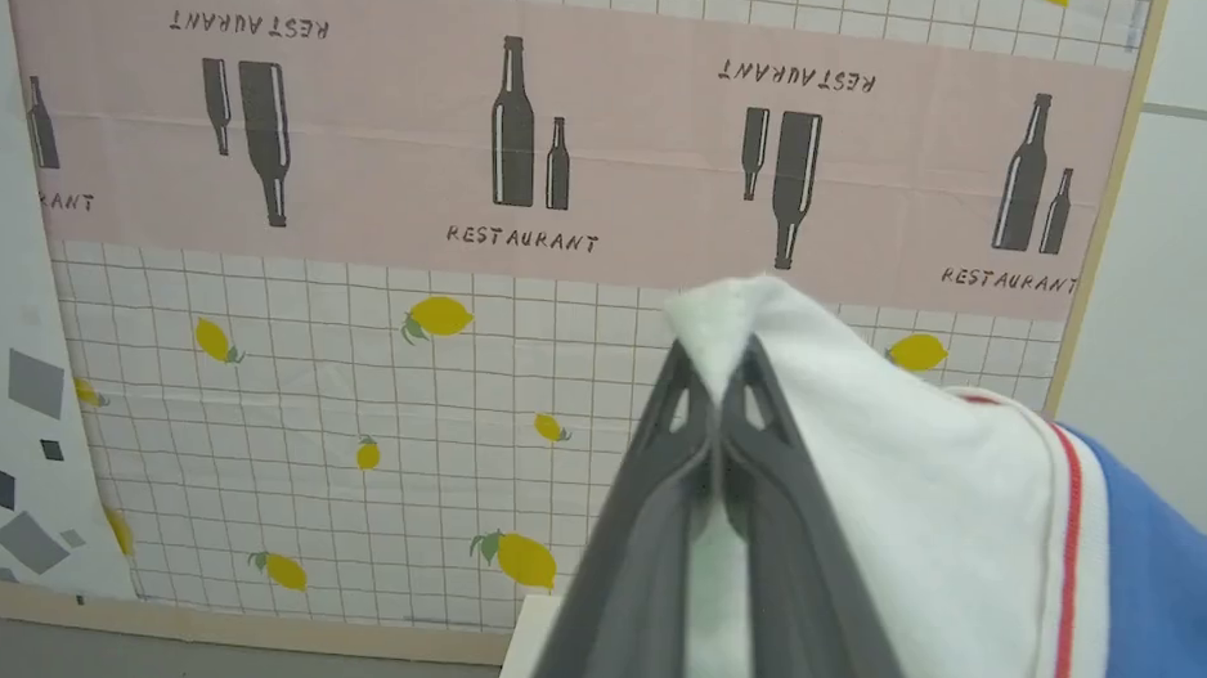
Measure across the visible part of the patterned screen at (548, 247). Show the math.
Actual size ~ 123.1 cm
Opposite edges: (53, 247), (1084, 247)
Size in the image = 1084 - 53 = 1031 px
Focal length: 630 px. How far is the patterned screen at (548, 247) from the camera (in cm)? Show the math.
Depth = focal length * actual size / size in the image = 630 * 123.1 / 1031 = 75.2 cm
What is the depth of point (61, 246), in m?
0.71
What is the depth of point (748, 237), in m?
0.74
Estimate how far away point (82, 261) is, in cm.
71.3
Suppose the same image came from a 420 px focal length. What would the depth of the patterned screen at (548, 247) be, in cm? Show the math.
Depth = focal length * actual size / size in the image = 420 * 123.1 / 1031 = 50.1 cm
